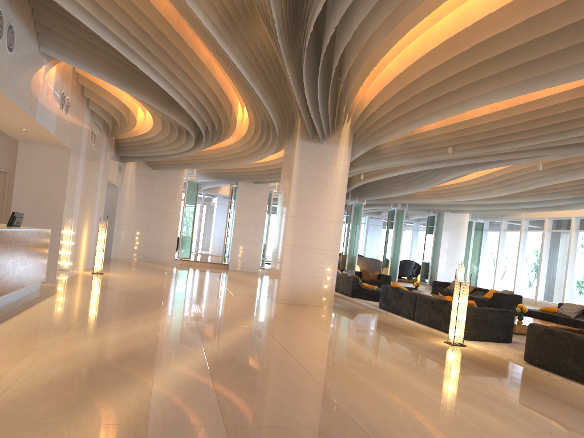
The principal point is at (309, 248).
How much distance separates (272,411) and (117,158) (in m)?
15.2

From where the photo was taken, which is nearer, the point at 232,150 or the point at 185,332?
the point at 185,332

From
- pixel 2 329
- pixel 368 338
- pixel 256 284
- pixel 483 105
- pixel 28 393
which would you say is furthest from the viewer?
pixel 256 284

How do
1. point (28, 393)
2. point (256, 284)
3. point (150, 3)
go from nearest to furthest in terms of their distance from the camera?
point (28, 393) < point (150, 3) < point (256, 284)

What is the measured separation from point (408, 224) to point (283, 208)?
20.2 m

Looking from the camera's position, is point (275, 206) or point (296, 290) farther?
point (275, 206)

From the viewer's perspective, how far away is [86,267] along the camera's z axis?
13.3 m

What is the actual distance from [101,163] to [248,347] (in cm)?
979

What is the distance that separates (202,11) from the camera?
531 cm

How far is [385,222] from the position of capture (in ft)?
98.6

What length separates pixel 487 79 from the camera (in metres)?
6.70

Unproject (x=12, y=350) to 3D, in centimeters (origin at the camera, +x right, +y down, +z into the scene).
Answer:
(-275, 95, 468)

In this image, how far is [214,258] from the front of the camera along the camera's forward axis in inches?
941

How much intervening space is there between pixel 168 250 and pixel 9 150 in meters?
10.3

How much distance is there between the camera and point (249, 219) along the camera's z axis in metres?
20.2

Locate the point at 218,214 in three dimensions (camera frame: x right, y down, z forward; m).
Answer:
(-4.96, -1.85, 27.45)

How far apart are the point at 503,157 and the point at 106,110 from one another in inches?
353

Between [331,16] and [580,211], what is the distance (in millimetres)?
15769

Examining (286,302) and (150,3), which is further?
(286,302)

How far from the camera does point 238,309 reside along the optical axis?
9.09m

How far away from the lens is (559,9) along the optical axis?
201 inches

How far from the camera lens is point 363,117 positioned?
392 inches

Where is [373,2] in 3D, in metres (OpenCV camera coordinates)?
(0.62, -2.38, 4.89)
